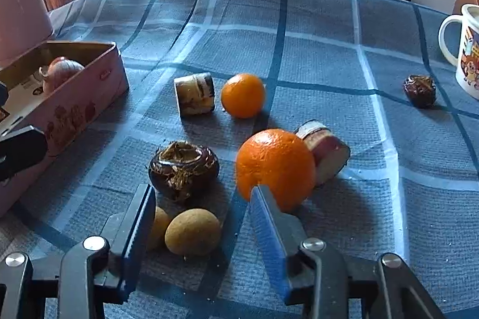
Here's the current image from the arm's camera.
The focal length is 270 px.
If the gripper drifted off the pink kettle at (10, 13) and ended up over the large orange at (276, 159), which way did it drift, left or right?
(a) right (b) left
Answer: (a) right
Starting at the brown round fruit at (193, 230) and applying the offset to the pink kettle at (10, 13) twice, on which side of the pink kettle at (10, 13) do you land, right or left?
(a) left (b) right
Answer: (a) left
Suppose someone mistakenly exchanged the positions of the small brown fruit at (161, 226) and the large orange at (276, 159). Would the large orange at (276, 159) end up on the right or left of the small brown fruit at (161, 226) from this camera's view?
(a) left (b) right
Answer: (a) left
